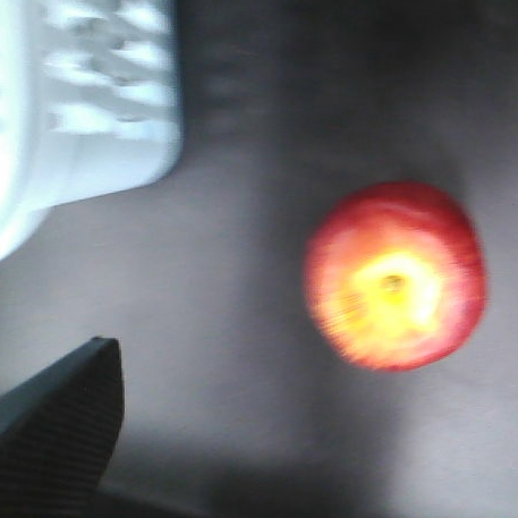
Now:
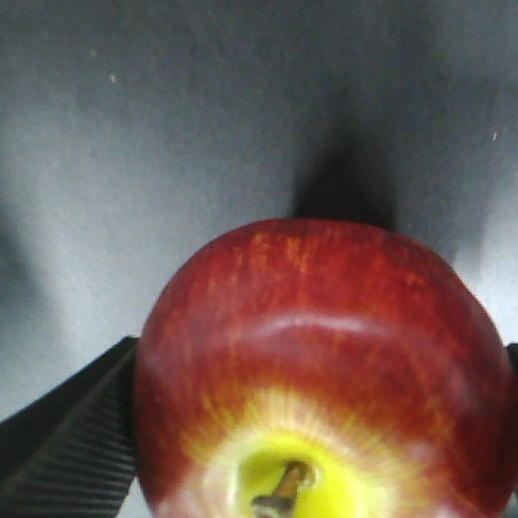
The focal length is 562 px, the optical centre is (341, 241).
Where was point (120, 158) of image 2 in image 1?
out of view
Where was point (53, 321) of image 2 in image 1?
[433, 52]
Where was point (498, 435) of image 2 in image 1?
on the gripper
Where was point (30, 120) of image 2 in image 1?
out of view
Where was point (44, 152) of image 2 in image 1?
out of view
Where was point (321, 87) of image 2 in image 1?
out of view
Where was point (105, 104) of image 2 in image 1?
out of view
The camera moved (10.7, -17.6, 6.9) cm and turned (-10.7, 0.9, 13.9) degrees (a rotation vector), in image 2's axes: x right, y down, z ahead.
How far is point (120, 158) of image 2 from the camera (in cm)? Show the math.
In image 1: out of view, so can't triangulate
Estimated depth ≈ 16.7 cm
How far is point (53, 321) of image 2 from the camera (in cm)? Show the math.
In image 1: (433, 52)
Lens distortion: small
With the camera's turn undone = (433, 52) rotated by (10.7, -0.9, -13.9) degrees = (366, -90)
Disparity in y = -90 - 321 = -411 px
Pixels from centre = -90 - 241 = -331 px
Depth = (focal length · move down - pixels from centre · move ahead) / disparity = (562 · (-17.6) - (-331) · 6.9) / (-411) = (-9891.2 - (-2283.9)) / (-411) = -7607.3 / (-411) = 18.5 cm
